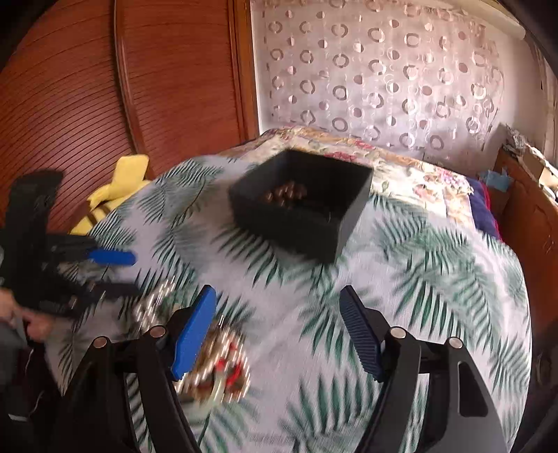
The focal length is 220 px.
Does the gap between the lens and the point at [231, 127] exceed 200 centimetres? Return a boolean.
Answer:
false
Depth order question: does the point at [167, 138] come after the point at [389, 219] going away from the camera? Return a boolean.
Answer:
true
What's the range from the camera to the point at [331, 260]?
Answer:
20.0 centimetres
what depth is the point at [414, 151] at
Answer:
157.4 centimetres
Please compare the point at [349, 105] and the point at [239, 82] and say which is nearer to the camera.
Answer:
the point at [239, 82]
